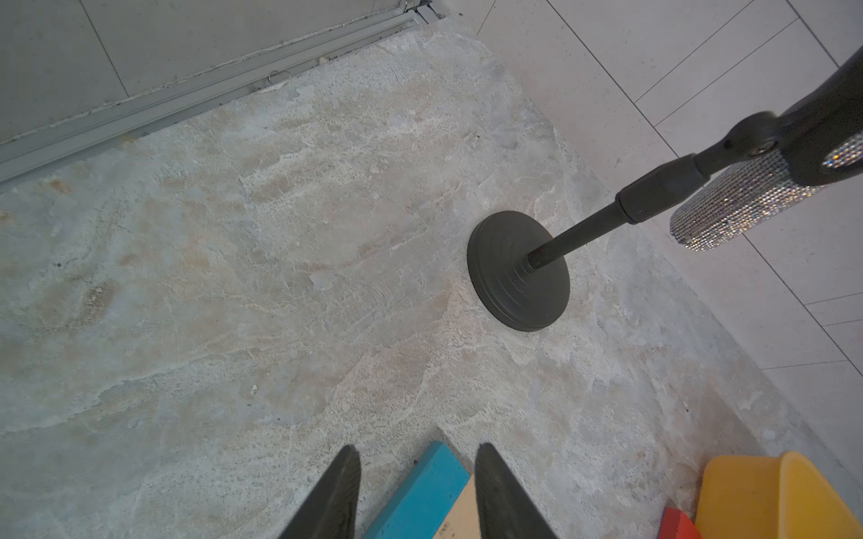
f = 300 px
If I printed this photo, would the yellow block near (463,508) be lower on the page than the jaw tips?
Yes
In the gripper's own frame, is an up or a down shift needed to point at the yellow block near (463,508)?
Down
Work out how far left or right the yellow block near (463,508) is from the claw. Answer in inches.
Right by 1.1 inches
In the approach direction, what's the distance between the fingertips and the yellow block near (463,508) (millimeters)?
49 millimeters
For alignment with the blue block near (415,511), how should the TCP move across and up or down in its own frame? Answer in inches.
Left by 0.1 inches and down by 4.3 inches
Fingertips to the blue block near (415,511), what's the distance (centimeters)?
11.7 centimeters
